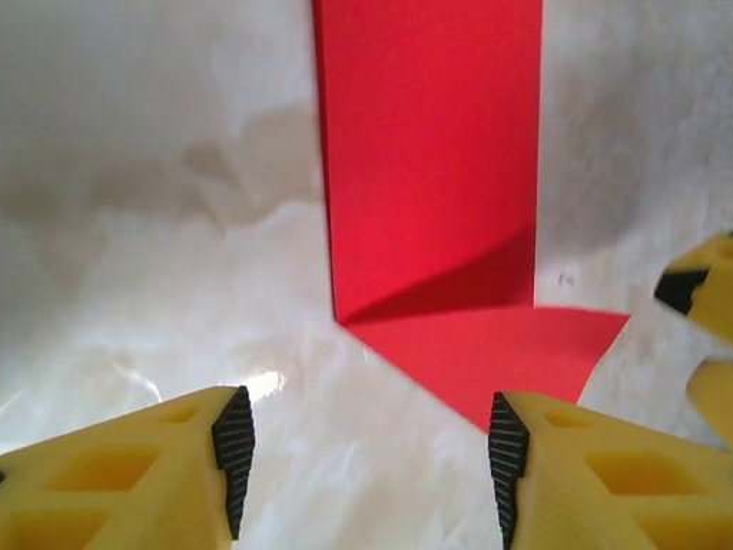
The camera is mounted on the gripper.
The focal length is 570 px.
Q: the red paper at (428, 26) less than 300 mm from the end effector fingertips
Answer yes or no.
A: yes
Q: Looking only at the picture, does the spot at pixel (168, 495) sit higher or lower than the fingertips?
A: lower
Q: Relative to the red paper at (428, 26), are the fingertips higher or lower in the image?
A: lower
